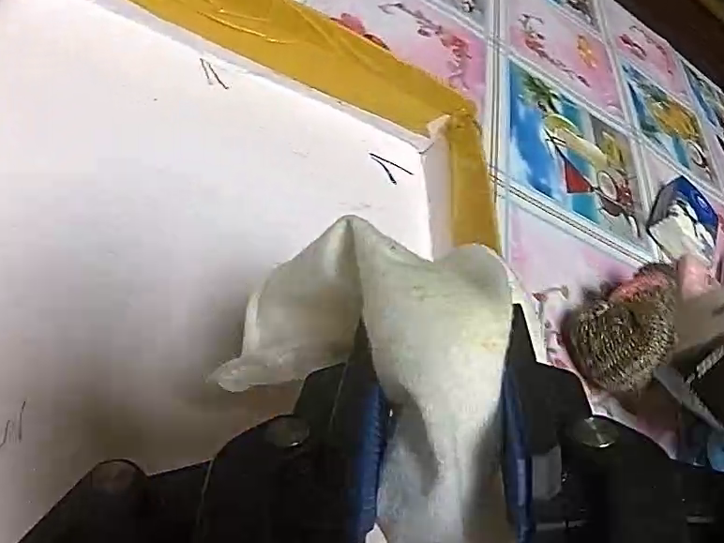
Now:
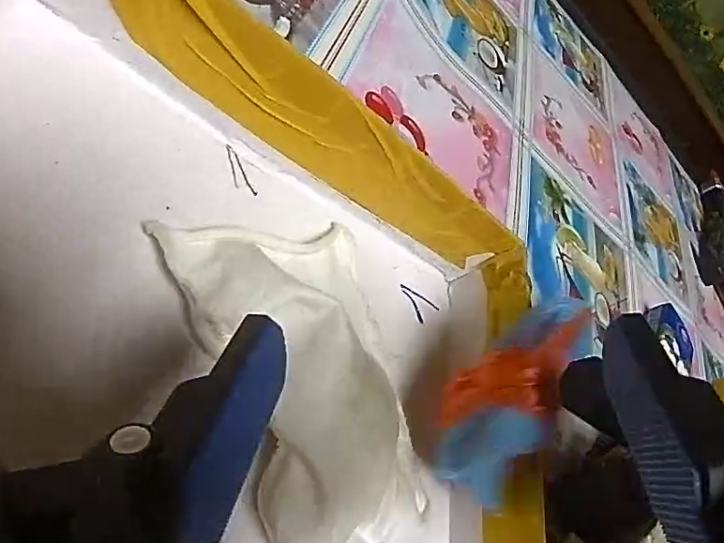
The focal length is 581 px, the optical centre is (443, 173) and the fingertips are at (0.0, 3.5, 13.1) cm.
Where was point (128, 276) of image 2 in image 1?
[128, 160]
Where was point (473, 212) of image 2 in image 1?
[417, 78]
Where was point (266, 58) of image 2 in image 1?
out of view
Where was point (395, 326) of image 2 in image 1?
[367, 186]
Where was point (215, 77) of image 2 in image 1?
[181, 7]
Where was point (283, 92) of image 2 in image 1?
[231, 4]
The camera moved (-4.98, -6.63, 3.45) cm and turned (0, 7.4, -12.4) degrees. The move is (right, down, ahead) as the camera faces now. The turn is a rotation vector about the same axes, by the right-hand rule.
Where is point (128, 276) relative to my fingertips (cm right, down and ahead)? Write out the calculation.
Match in image 1: (128, 160)
Lens distortion: too large to triangulate
Estimated depth ≈ 14.2 cm
Right of the camera ≈ -8.7 cm
Down from the camera ≈ 2.8 cm
From the fingertips = (right, down, depth) − fingertips = (-8.7, 2.8, 14.2) − (0.0, 3.5, 13.1) = (-8.7, -0.7, 1.1) cm
Between the fingers? no
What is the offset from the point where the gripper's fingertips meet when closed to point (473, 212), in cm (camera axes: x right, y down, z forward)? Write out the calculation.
Match in image 1: (417, 78)
Lens distortion: small
Without the rotation = (417, 78) rotated by (0, -7.4, 12.4) degrees = (363, 65)
Shift in y = 65 − 212 = -147 px
Pixels from centre = 65 − 173 = -108 px
Depth = (focal length × move down − pixels from centre × move ahead) / shift = (581 × (-6.63) − (-108) × 3.45) / (-147) = (-3852.03 − (-372.6)) / (-147) = -3479.43 / (-147) = 23.7 cm
Right of the camera = (x − centre x) × depth / focal length = (473 − 443) × 23.7 / 581 = 1.2 cm
Down from the camera = (y − centre y) × depth / focal length = (212 − 173) × 23.7 / 581 = 1.6 cm
From the fingertips = (right, down, depth) − fingertips = (1.2, 1.6, 23.7) − (0.0, 3.5, 13.1) = (1.2, -1.9, 10.6) cm
Between the fingers? no
